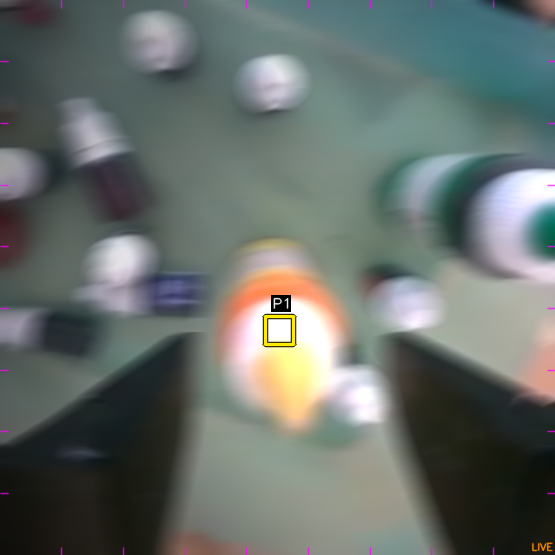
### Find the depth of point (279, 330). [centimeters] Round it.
12

